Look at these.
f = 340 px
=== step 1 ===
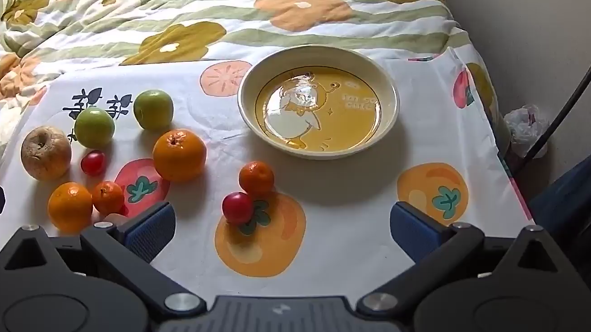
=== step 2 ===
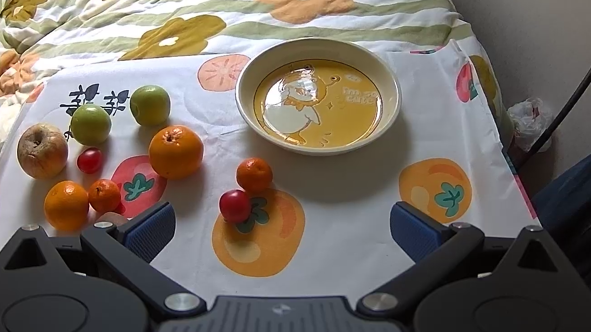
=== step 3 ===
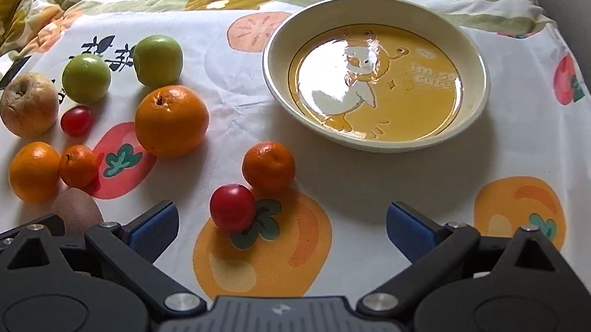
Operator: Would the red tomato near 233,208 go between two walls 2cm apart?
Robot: No.
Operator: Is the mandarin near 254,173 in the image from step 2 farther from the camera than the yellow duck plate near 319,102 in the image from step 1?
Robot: No.
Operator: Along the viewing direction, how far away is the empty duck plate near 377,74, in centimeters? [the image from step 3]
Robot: Roughly 29.7cm.
